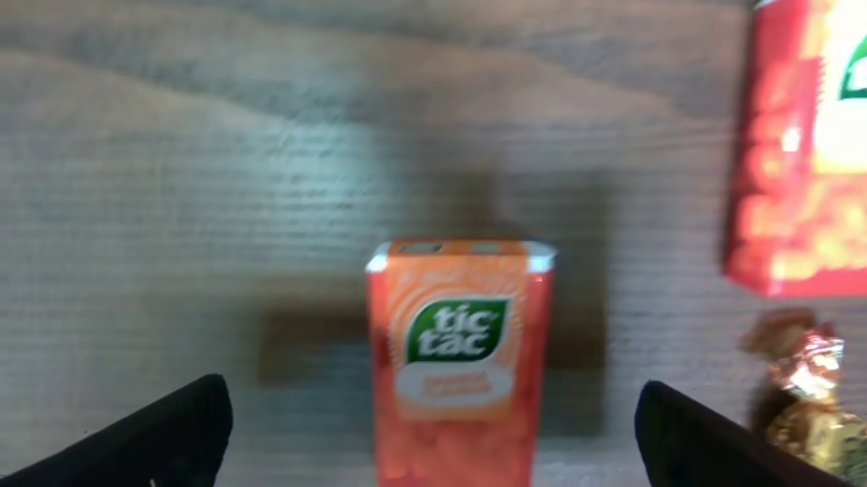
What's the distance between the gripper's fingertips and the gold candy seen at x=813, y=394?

9.1 cm

